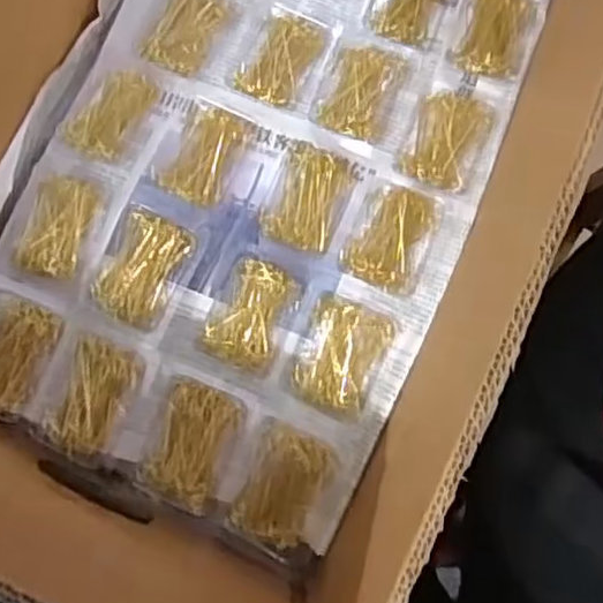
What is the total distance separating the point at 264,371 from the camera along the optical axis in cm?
53.7

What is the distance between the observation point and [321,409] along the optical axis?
1.747 ft

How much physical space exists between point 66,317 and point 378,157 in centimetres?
25.0

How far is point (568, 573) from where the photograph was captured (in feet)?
1.378

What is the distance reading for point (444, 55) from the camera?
54.8 cm

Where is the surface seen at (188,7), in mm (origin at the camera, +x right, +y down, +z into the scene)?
(-88, -227, 540)

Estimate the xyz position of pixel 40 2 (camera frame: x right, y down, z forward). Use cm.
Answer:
(-17.2, -19.6, 45.9)

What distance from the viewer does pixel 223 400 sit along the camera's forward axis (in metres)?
0.530

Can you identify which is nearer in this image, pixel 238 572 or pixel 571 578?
pixel 571 578

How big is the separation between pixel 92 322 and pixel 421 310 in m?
0.228

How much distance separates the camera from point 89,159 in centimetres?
55.0

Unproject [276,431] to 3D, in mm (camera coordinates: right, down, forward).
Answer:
(-17, 82, 525)

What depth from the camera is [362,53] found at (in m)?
0.549

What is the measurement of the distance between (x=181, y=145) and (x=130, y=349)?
15.5cm

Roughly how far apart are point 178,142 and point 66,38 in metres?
0.111

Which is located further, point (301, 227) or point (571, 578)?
point (301, 227)

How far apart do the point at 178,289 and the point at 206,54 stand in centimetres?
18.1

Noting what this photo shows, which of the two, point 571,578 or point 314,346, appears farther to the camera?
point 314,346

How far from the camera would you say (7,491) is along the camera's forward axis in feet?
1.397

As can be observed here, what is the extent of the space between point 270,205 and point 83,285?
0.143 meters

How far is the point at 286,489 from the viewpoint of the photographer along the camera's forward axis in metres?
0.528
